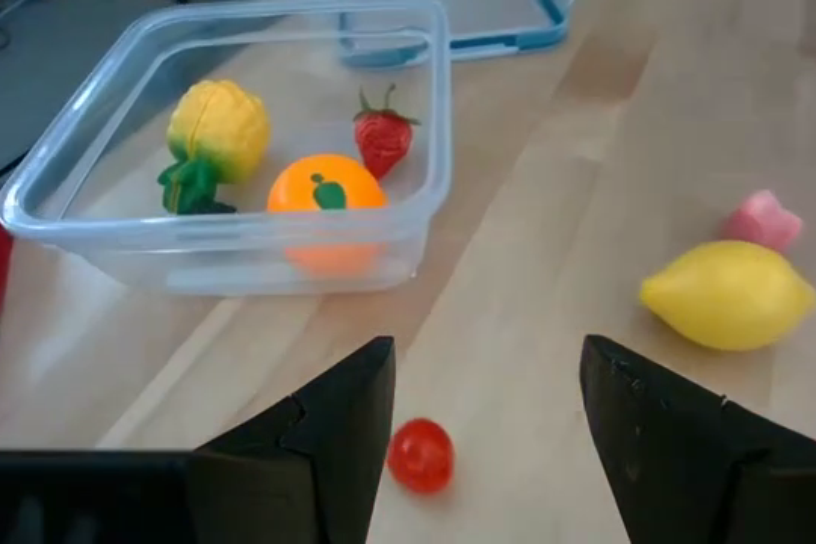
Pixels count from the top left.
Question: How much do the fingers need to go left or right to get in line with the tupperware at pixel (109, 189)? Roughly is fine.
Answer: Maybe 20 cm left.

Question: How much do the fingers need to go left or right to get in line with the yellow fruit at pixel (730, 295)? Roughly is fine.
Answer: Maybe 10 cm right.

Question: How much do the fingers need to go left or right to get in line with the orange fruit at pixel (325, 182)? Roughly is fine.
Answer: Maybe 6 cm left.

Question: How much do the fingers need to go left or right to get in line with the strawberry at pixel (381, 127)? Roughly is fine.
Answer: Maybe 4 cm left.

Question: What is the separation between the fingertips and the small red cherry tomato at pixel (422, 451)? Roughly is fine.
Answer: roughly 7 cm

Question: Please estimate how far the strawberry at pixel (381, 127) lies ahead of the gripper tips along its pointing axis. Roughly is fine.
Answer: Close to 18 cm.

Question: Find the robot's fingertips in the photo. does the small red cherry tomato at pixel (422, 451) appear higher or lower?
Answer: In the photo, the small red cherry tomato at pixel (422, 451) appears lower than the robot's fingertips.

